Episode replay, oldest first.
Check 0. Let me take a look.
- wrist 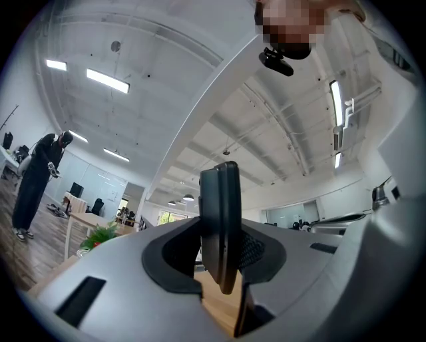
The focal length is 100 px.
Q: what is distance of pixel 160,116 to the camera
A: 2.70 m
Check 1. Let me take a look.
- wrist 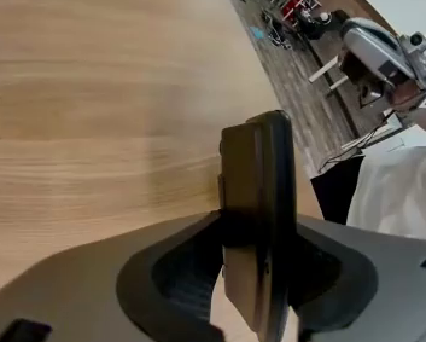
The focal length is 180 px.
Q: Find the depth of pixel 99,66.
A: 0.18 m
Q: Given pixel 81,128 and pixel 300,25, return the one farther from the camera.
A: pixel 300,25
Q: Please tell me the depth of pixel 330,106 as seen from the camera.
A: 2.33 m
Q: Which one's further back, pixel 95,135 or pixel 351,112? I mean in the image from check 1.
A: pixel 351,112
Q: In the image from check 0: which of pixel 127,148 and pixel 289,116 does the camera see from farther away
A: pixel 127,148
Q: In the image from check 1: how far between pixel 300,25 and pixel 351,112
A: 1.75 m
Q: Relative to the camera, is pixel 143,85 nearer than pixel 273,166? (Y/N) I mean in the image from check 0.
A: Y
